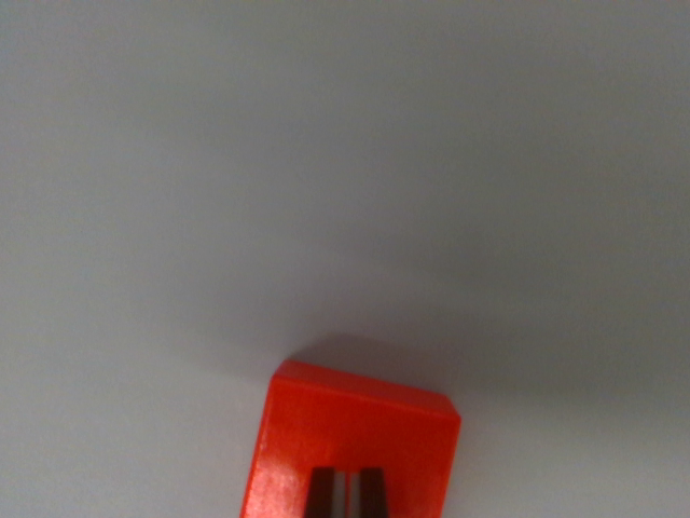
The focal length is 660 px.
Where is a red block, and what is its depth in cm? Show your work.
Location: (346, 421)
Opposite edges: (257, 437), (448, 479)
Size in the image = √((448 − 257)² + (479 − 437)²) = 196 px
Actual size ≈ 4.3 cm
Depth = focal length × actual size / size in the image = 660 × 4.3 / 196 = 14.5 cm
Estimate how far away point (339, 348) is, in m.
0.167
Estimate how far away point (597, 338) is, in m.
0.165
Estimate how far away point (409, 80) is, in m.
0.164
